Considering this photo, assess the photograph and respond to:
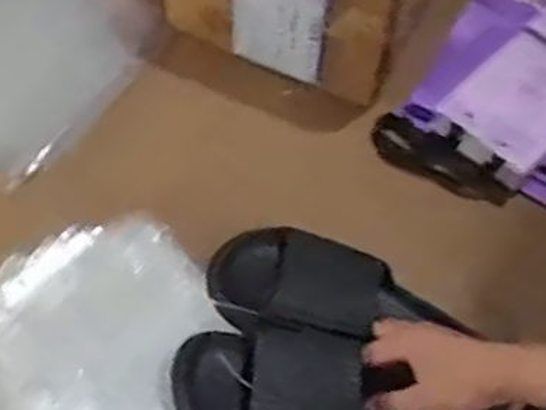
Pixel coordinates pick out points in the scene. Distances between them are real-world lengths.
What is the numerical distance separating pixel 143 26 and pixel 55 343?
0.404m

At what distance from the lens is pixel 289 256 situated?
2.416 ft

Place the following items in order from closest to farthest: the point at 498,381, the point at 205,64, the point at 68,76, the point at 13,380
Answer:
the point at 498,381, the point at 13,380, the point at 68,76, the point at 205,64

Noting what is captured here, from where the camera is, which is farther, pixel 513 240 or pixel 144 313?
pixel 513 240

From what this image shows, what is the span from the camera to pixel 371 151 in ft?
3.166

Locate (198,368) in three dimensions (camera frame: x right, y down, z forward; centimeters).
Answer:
(-5.6, 12.0, 65.4)

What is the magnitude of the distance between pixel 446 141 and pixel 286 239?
0.956 ft

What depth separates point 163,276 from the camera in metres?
0.864

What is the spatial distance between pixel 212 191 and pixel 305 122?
159 mm

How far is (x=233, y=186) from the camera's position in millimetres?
998

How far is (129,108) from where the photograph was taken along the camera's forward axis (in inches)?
38.11

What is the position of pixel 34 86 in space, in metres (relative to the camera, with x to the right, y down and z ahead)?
(-0.261, -0.129, 0.936)

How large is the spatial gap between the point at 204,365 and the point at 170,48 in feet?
1.636

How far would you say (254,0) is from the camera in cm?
94.1

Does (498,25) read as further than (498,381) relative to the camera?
Yes

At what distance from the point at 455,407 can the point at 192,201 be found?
45.4cm

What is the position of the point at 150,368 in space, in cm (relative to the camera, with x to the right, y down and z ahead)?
(-11.5, 15.2, 82.7)

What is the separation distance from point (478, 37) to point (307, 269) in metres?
0.474

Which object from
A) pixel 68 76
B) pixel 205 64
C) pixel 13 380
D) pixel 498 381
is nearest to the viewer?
pixel 498 381

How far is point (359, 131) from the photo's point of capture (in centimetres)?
98.1

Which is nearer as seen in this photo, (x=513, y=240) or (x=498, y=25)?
(x=513, y=240)

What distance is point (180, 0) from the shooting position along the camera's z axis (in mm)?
997

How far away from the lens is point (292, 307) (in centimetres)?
70.1
